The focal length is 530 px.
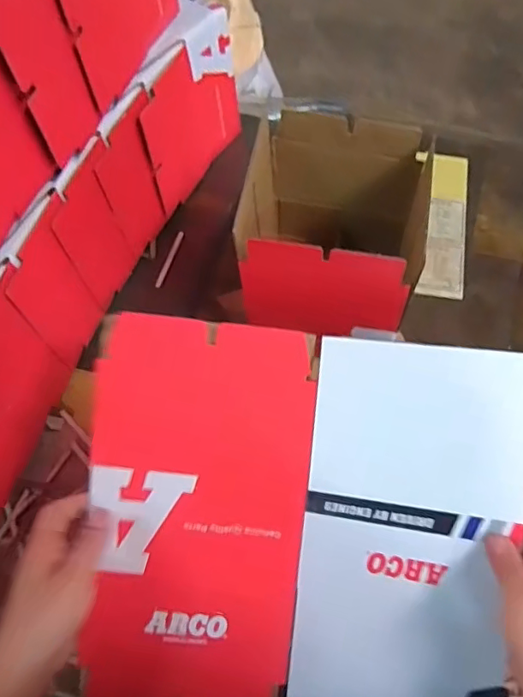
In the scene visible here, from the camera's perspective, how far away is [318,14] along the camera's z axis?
2082 millimetres

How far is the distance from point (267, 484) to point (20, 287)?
1.080ft

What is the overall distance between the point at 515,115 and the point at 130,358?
1.881 metres

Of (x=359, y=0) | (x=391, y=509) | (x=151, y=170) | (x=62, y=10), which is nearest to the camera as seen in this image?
(x=391, y=509)

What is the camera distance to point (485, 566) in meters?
0.357

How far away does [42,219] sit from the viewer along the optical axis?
0.586 meters

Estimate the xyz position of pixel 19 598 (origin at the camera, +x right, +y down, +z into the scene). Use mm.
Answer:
(-164, 172, 357)

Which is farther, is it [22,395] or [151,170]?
[151,170]

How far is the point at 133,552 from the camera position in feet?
1.384

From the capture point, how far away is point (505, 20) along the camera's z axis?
6.837 ft

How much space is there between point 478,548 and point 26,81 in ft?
1.755

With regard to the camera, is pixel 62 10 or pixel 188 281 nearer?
pixel 62 10

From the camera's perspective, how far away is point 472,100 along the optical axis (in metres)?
1.921

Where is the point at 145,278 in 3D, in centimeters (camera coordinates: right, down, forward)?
(-15.0, -8.6, 75.0)

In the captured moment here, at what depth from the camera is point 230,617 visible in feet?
1.369

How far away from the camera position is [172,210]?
2.595 feet

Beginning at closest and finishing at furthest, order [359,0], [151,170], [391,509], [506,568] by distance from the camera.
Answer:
[506,568] → [391,509] → [151,170] → [359,0]

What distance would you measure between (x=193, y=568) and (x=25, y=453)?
0.927ft

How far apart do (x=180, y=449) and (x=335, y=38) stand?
2009 mm

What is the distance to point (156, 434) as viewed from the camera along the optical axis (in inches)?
16.91

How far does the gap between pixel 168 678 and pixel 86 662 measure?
6.9cm

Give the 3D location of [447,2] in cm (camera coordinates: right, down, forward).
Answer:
(71.5, -128.0, 215.0)

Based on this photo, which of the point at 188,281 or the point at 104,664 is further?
the point at 188,281
